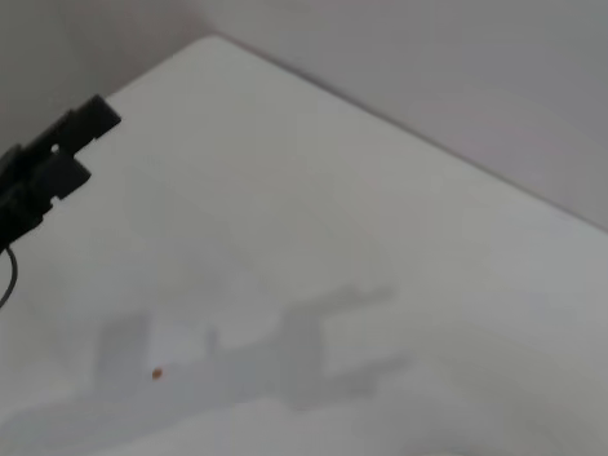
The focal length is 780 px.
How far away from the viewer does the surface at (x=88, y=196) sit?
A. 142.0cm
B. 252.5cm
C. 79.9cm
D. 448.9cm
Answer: C
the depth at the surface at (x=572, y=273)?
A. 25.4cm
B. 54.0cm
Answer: B
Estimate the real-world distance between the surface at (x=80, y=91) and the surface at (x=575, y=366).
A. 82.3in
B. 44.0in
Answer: B
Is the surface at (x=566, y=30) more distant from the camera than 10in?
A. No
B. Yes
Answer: B
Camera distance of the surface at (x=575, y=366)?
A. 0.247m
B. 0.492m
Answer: B
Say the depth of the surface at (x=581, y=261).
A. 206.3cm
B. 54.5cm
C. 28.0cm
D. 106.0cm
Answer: B
